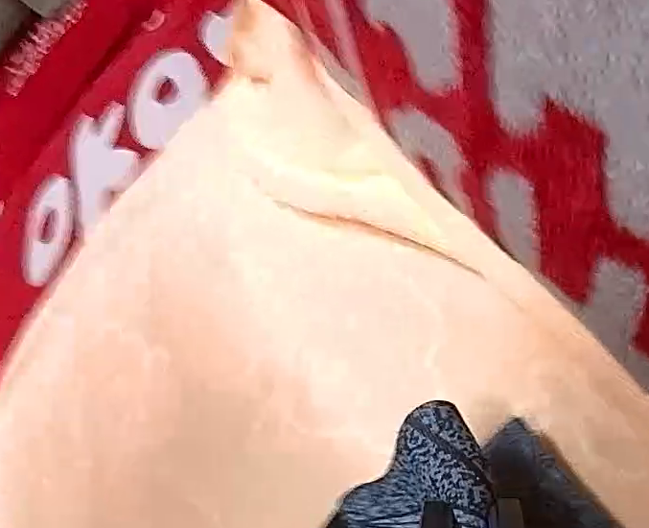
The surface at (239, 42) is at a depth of 32.1 cm.
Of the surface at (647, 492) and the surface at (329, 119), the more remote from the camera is the surface at (329, 119).
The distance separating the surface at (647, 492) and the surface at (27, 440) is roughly 34.5 cm.
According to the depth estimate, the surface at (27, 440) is 32.8 cm from the camera.
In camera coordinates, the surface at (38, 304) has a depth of 37.8 cm.
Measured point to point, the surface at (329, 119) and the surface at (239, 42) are 11.5 cm apart.
